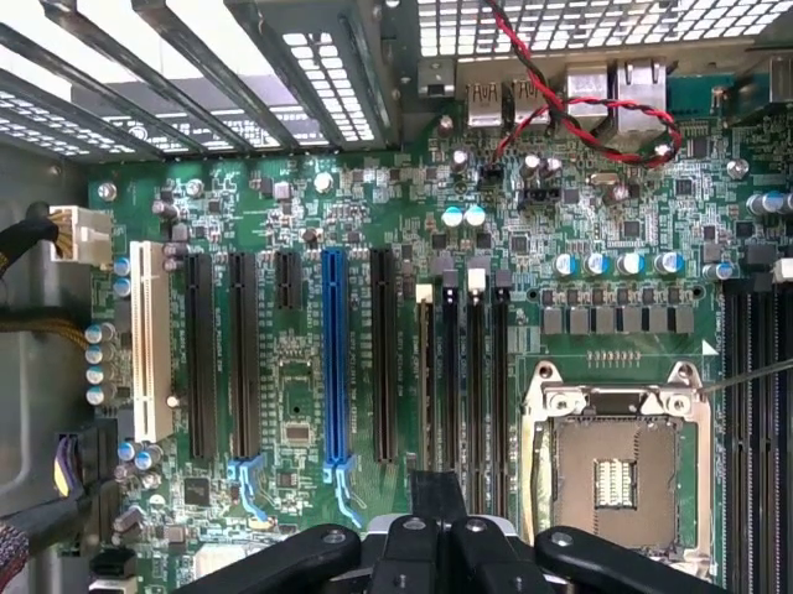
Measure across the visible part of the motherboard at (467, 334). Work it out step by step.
Real span ≈ 28.7 cm
Edges: (95, 340), (777, 330)
Span in the image = sqrt((777 - 95)^2 + (340 - 330)^2) = 682 px
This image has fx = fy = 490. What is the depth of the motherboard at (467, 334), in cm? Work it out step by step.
Distance = focal length * real span / span in the image = 490 * 28.7 / 682 = 20.6 cm
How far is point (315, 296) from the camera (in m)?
0.215
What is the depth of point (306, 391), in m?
0.216
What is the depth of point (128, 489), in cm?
22.3
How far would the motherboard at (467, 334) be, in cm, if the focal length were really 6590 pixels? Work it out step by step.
Distance = focal length * real span / span in the image = 6590 * 28.7 / 682 = 277.3 cm
